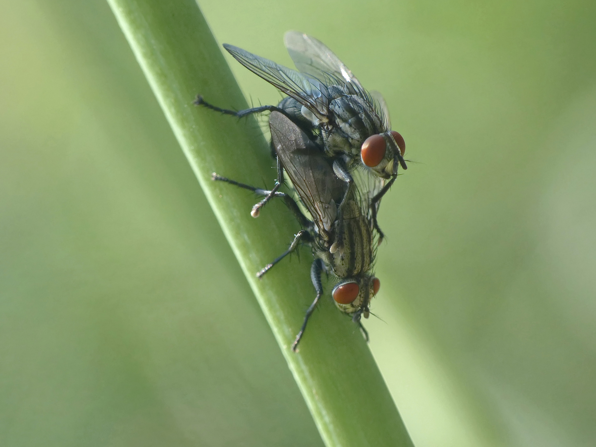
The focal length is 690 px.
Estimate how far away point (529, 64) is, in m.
0.028
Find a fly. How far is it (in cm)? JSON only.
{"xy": [323, 221], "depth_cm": 2.5}
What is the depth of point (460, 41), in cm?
2.9
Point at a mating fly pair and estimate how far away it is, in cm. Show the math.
Pixel: (329, 165)
Opposite edges: (300, 34), (367, 339)
Size in pixels = √((367 - 300)² + (339 - 34)²) = 312 px
Real size ≈ 1.2 cm
Distance = focal length · real size / size in pixels = 690 · 1.2 / 312 = 2.7 cm
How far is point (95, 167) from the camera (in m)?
0.029
